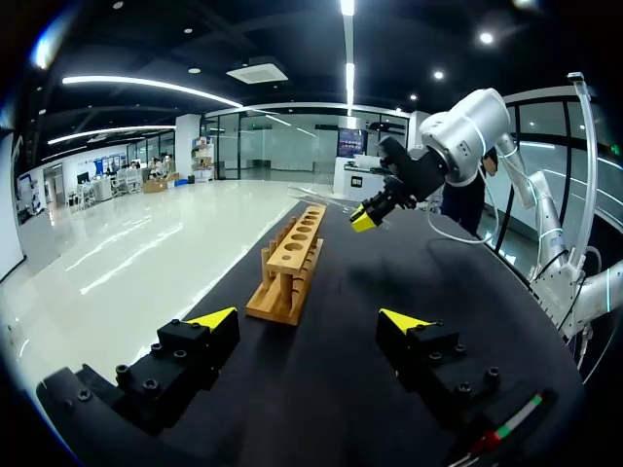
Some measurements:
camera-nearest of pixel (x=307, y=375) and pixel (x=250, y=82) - Pixel (x=307, y=375)
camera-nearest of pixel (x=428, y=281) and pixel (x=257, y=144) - Pixel (x=428, y=281)
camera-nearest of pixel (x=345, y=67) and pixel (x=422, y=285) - Pixel (x=422, y=285)
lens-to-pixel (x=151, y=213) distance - 3.2 meters
